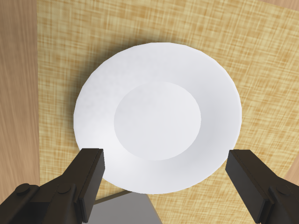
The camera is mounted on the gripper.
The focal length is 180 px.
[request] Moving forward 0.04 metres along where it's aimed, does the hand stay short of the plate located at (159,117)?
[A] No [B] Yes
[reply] B
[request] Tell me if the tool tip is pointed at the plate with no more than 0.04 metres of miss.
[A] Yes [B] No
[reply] A
